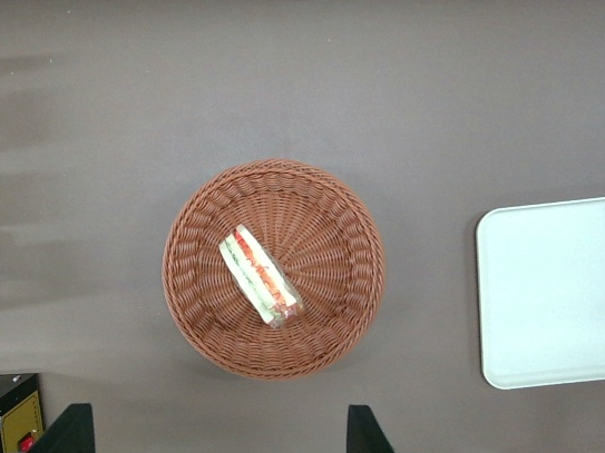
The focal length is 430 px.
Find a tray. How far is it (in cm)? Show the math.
Position in the image: (544, 253)
Edge pixels: (542, 205), (549, 383)
Apparent size = √((549 − 542)² + (383 − 205)²) = 178 px
Actual size ≈ 26.2 cm
Depth = focal length × actual size ÷ apparent size = 430 × 26.2 ÷ 178 = 63.3 cm
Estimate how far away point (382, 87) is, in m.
0.590
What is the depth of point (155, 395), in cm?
65.2
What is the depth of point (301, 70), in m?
0.590
